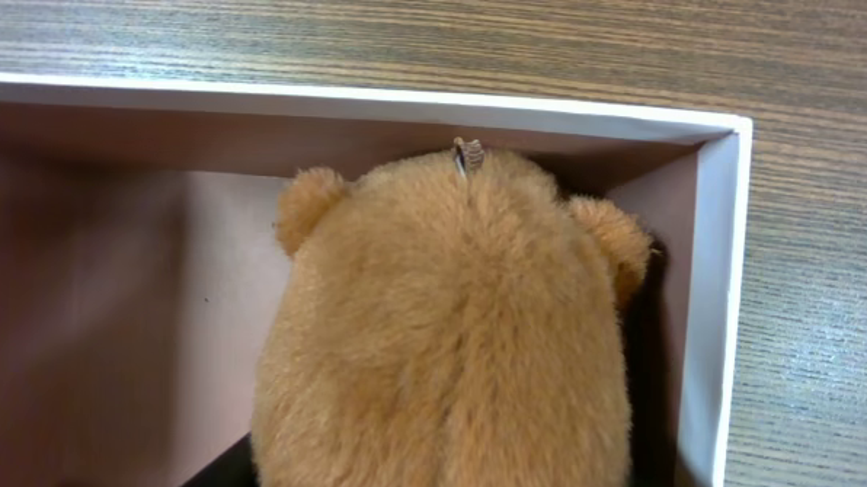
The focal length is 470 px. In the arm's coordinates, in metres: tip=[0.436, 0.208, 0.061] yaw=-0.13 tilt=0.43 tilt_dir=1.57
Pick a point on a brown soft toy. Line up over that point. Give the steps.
Brown soft toy: pixel (442, 413)
Going straight down, the gripper lands at: (432, 433)
Gap right in the picture ≈ 0.003 m
Gap up in the picture ≈ 0.014 m
Picture right, in the arm's axes = (cos(yaw), sin(yaw)) = (cos(-0.13), sin(-0.13)) = (0.992, -0.130)
Picture up, in the arm's axes = (-sin(yaw), cos(yaw)) = (0.130, 0.992)
Move = gap right · picture right + gap up · picture up = 0.003 · (0.992, -0.130) + 0.014 · (0.130, 0.992) = (0.005, 0.013) m
New position = tip + move = (0.436, 0.208) + (0.005, 0.013) = (0.441, 0.221) m
Length of the move = √(0.005² + 0.013²) = 0.014 m
Lined up to begin with (within 0.02 m)? 0.014 < 0.02, so yes
